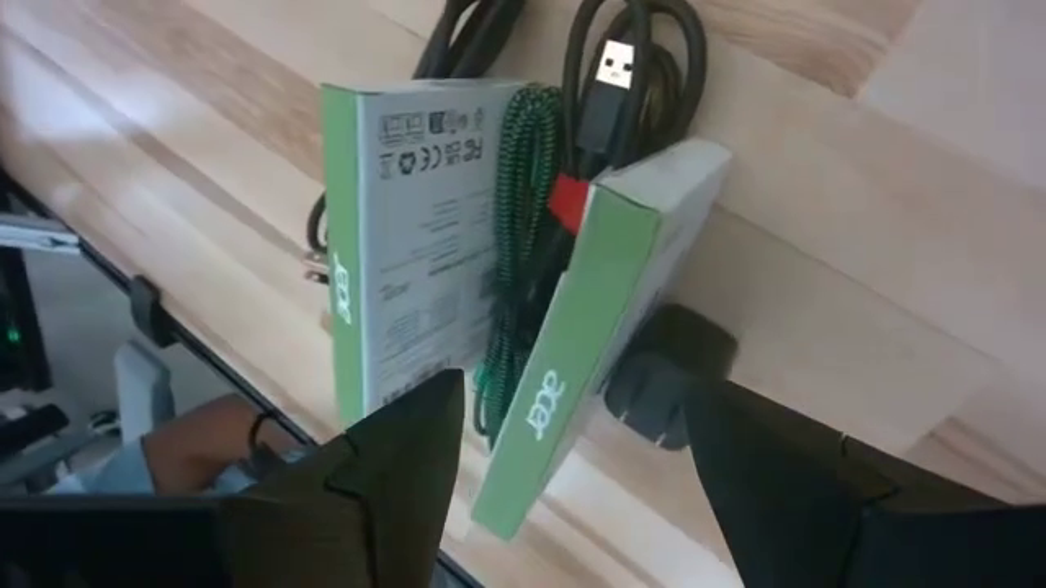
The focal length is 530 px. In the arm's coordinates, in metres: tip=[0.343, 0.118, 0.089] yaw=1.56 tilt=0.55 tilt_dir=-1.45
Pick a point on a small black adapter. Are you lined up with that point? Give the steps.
Small black adapter: at (670, 379)
Going straight down, the gripper lands at: (603, 355)
Offset right in the image ≈ 0.005 m
Offset up in the image ≈ -0.030 m
Image right, in the arm's axes = (cos(yaw), sin(yaw)) = (cos(1.56), sin(1.56)) = (0.011, 1.000)
Image up, in the arm's axes = (-sin(yaw), cos(yaw)) = (-1.000, 0.011)
Move = offset right * image right + offset up * image up = 0.005 * (0.011, 1.000) + (-0.030) * (-1.000, 0.011) = (0.030, 0.005) m
New position = tip + move = (0.343, 0.118) + (0.030, 0.005) = (0.373, 0.123) m
Length of the move = sqrt(0.030^2 + 0.005^2) = 0.030 m
Lined up (within 0.02 m)? 0.030 >= 0.02, so no
